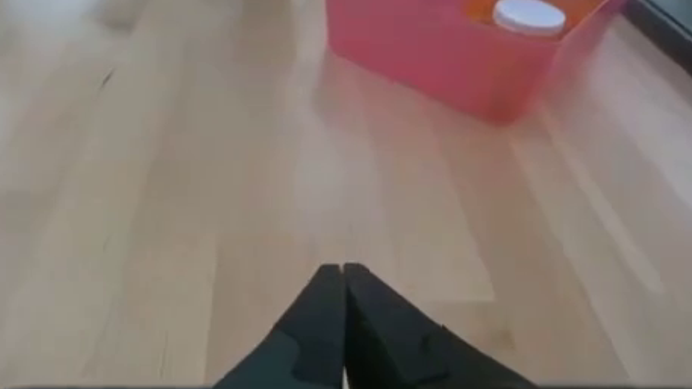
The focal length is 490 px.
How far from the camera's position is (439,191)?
0.309m

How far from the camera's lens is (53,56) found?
0.373m

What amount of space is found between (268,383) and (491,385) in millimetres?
26

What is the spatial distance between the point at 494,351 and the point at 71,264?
0.208m

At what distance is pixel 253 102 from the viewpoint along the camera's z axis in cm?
35.7

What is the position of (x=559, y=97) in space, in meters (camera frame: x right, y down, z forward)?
(0.169, -0.077, 0.412)

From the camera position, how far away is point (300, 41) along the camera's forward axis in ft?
1.433

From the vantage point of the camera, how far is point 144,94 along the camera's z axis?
34.7 cm

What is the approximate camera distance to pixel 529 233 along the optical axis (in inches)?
11.45

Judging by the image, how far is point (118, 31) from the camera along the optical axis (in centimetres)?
41.5

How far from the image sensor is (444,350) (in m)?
0.069

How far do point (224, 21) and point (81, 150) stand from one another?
0.211 meters

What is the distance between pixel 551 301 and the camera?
25.6 centimetres

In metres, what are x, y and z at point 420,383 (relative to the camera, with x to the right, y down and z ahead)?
(0.009, 0.023, 0.061)

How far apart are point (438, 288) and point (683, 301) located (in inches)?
5.08

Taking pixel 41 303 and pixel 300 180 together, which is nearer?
pixel 41 303

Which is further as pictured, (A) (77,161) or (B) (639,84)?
(B) (639,84)

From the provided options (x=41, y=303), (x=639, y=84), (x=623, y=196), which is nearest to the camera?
(x=41, y=303)

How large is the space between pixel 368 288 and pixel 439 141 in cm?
26.7

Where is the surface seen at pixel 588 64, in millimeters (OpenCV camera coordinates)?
(214, -115, 463)

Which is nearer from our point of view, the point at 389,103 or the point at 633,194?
the point at 633,194

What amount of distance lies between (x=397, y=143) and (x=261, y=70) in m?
0.131

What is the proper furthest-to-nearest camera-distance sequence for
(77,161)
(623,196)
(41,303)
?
(623,196) > (77,161) > (41,303)
